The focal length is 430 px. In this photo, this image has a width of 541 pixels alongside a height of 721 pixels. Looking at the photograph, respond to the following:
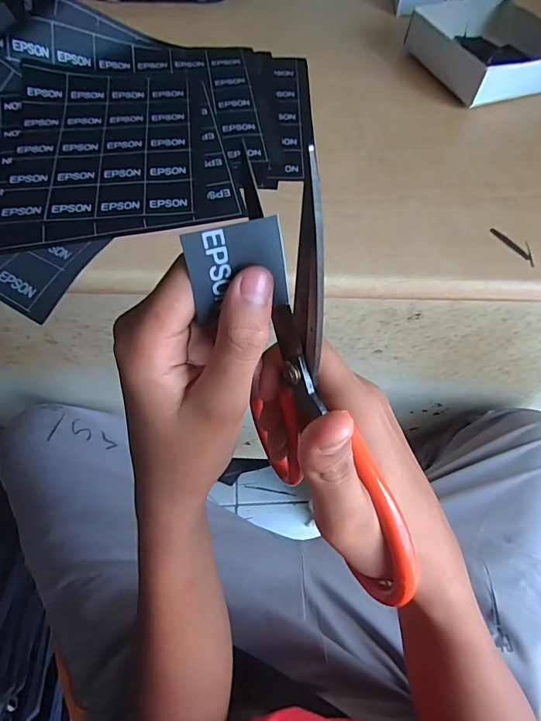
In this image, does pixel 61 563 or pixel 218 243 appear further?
pixel 61 563

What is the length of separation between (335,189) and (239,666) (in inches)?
16.66

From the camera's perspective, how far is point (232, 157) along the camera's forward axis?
399 millimetres

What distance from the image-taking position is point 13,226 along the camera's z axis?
34.8 centimetres

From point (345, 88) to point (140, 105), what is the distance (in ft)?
0.702

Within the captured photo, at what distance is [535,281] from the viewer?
0.338 meters

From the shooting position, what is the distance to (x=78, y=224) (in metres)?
0.353

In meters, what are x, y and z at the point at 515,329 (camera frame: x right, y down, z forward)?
(0.247, -0.031, 0.436)

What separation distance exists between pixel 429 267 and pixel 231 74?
0.313 metres

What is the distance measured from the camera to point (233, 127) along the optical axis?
0.419 m

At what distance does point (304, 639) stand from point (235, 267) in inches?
13.91

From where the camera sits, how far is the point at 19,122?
41.3 centimetres

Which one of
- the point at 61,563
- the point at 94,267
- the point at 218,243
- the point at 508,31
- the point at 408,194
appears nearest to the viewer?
the point at 218,243

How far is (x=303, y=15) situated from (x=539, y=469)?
62.3 cm

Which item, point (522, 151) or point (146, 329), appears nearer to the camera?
point (146, 329)

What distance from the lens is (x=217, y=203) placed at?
1.223ft

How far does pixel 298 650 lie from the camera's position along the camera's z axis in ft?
1.226

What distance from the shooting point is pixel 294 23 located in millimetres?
542

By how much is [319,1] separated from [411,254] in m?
0.456

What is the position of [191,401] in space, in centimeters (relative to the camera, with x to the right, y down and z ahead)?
(-3.3, 1.7, 17.9)

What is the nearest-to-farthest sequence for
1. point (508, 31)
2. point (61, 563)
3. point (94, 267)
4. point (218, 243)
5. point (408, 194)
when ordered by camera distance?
point (218, 243) < point (94, 267) < point (408, 194) < point (61, 563) < point (508, 31)

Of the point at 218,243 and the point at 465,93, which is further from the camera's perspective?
the point at 465,93

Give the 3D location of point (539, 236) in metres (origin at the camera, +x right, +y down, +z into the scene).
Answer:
(0.224, -0.104, 0.360)
